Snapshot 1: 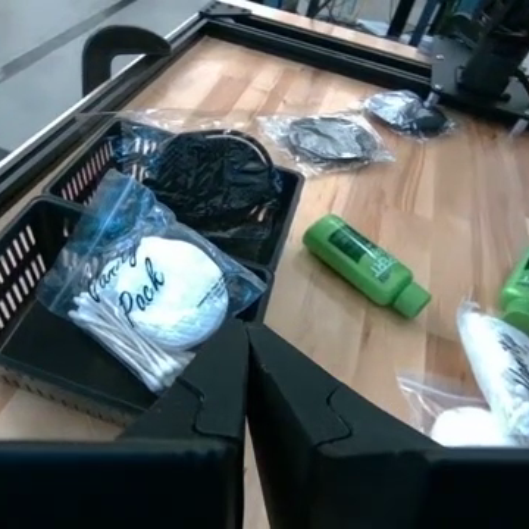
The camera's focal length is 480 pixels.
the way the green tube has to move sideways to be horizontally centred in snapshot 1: left.
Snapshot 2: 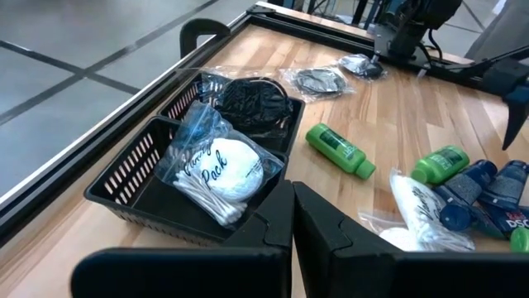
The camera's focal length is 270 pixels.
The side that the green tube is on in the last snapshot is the right.
